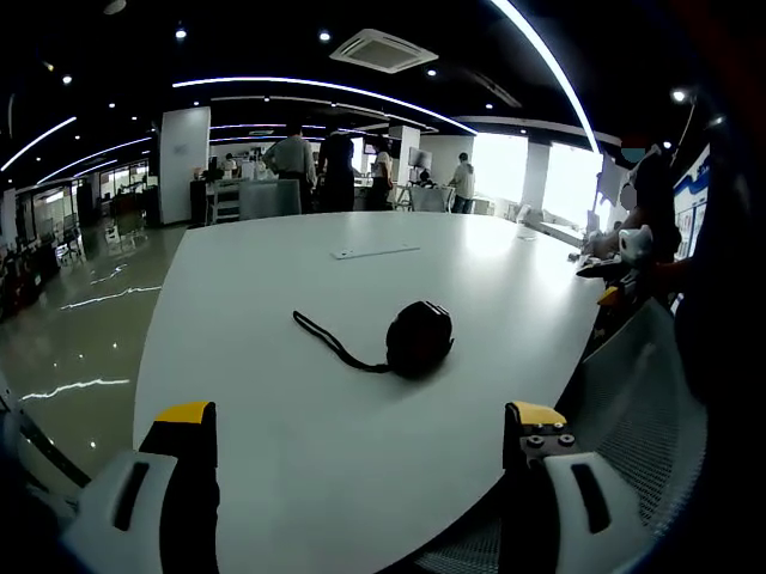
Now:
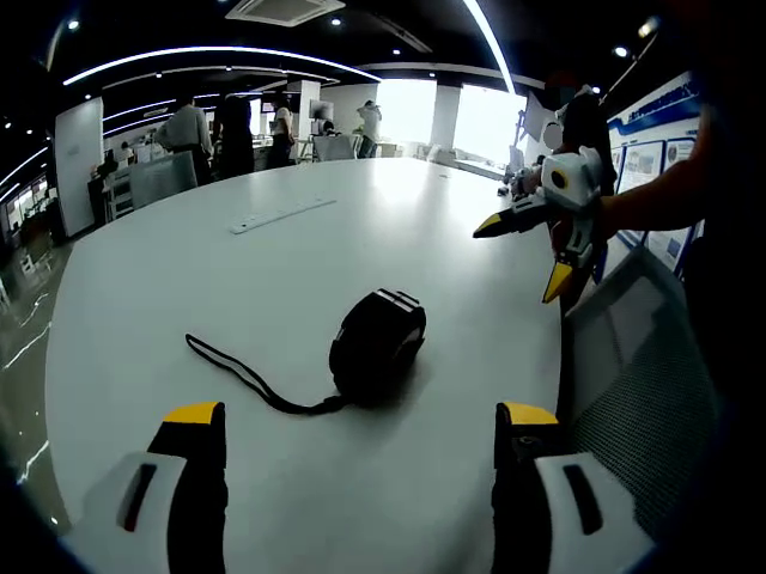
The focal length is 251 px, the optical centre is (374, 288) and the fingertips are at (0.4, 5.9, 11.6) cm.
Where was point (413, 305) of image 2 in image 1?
[443, 312]
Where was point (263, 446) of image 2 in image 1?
[328, 381]
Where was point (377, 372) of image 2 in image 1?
[416, 349]
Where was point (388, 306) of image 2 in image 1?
[427, 310]
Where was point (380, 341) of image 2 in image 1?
[422, 330]
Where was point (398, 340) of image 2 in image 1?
[433, 331]
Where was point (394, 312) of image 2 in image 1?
[430, 314]
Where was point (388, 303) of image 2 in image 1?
[428, 308]
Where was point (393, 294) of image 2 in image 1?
[432, 305]
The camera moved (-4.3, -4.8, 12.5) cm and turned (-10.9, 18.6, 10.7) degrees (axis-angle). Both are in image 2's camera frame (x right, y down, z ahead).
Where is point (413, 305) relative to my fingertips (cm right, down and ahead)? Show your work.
Match in image 1: (443, 312)
Lens distortion: too large to triangulate
Depth ≈ 18.7 cm
Right of the camera = (x - centre x) * depth / focal length = (413 - 374) * 18.7 / 251 = 2.9 cm
Down from the camera = (y - centre y) * depth / focal length = (305 - 288) * 18.7 / 251 = 1.3 cm
From the fingertips = (right, down, depth) - fingertips = (2.9, 1.3, 18.7) - (0.4, 5.9, 11.6) = (2.5, -4.6, 7.1) cm
Is that point where the fingertips would close? no
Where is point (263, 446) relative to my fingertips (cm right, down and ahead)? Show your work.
Match in image 1: (328, 381)
Lens distortion: too large to triangulate
Depth ≈ 15.5 cm
Right of the camera ≈ -8.7 cm
Down from the camera ≈ 12.5 cm
From the fingertips = (right, down, depth) - fingertips = (-8.7, 12.5, 15.5) - (0.4, 5.9, 11.6) = (-9.1, 6.6, 3.9) cm
Is that point where the fingertips would close? no
